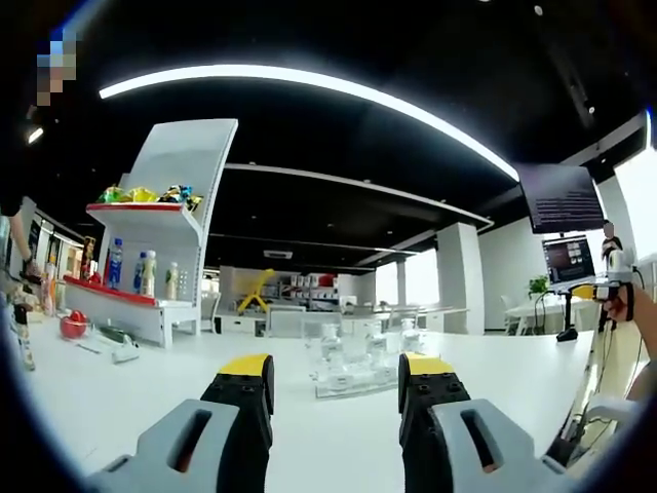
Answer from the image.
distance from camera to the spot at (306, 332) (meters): 1.225
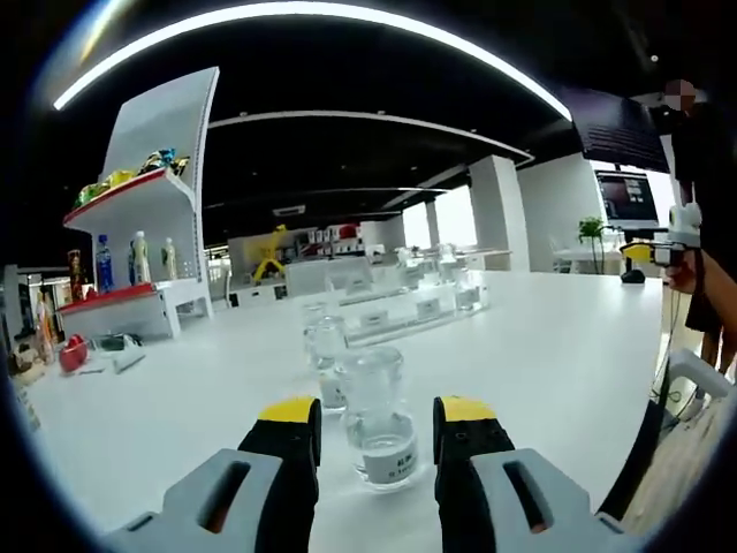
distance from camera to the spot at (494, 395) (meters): 0.200
